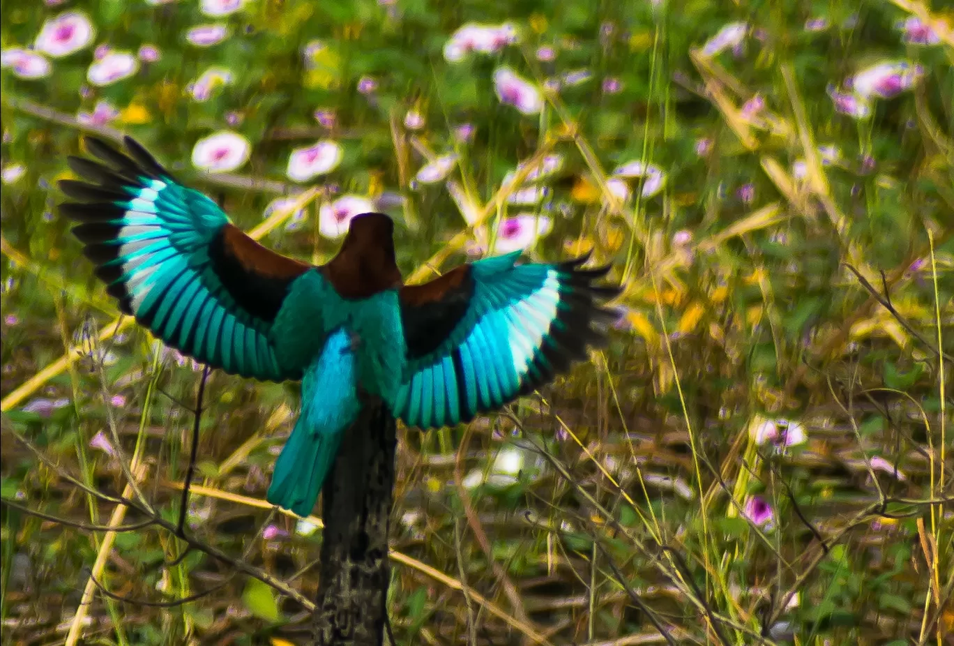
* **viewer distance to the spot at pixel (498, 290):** 1.4 metres
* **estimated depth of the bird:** 1.3 metres
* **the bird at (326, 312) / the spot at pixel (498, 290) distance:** 0.1 metres
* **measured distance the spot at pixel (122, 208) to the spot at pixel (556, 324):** 0.3 metres
